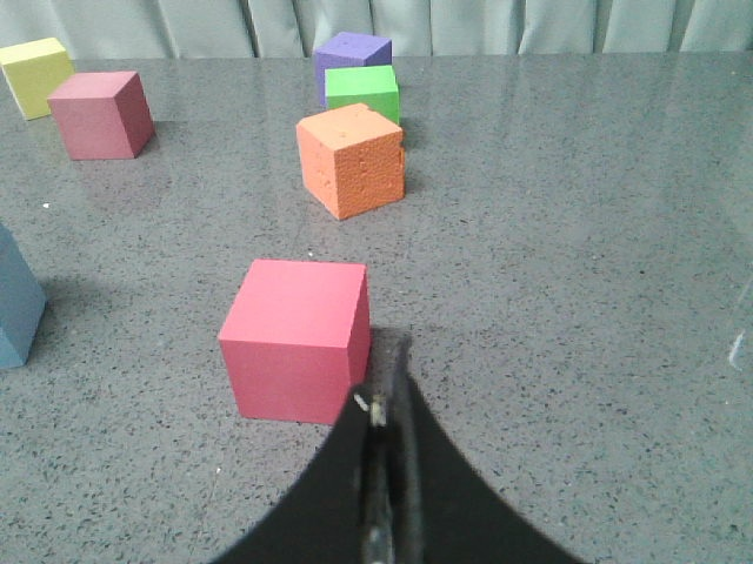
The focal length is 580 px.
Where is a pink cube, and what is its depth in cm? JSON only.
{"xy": [294, 337], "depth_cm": 26.8}
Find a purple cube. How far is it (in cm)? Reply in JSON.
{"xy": [348, 49], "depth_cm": 57.1}
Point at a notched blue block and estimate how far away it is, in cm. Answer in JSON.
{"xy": [21, 296], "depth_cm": 35.3}
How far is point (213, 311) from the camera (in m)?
0.372
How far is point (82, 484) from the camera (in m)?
0.281
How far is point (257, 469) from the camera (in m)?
0.283
